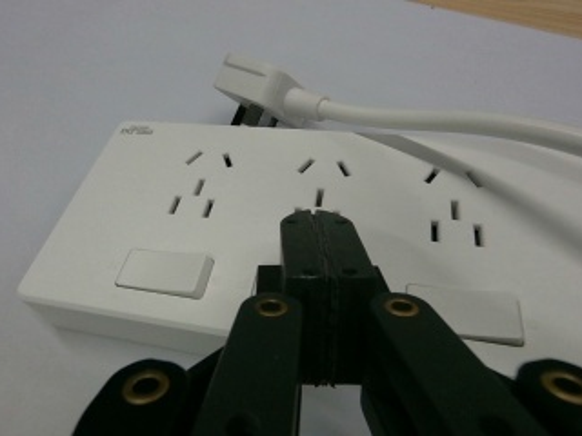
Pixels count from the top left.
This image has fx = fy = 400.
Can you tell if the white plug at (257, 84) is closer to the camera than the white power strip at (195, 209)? No.
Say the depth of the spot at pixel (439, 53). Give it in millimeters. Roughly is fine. 222
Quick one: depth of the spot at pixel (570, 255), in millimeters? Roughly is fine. 116
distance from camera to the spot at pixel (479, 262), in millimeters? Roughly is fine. 117
